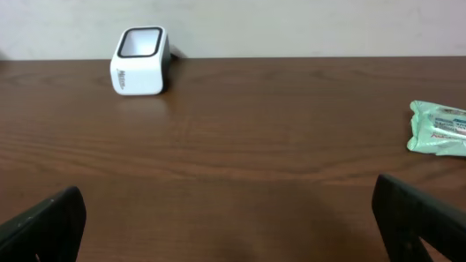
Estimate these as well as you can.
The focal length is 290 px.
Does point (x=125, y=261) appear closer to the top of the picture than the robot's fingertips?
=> No.
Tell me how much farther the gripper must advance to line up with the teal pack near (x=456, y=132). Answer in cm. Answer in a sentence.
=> Only counting the approach direction, the teal pack near (x=456, y=132) is forward of the fingertip plane by 20.9 cm.
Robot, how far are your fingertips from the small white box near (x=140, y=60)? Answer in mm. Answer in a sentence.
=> The small white box near (x=140, y=60) sits 404 mm from the gripper's fingertips.
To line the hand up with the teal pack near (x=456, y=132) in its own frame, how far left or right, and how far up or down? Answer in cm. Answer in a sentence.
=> Aligning the claw with the teal pack near (x=456, y=132) in the gripper's frame takes 26.5 cm right and 9.4 cm down.
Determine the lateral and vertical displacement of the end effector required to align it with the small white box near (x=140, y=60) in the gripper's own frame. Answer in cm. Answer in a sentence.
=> The sideways and vertical offset from the gripper's axis to the small white box near (x=140, y=60) is 13.3 cm left and 6.0 cm down.
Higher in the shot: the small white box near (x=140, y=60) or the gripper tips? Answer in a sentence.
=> The small white box near (x=140, y=60) is higher in the shot.
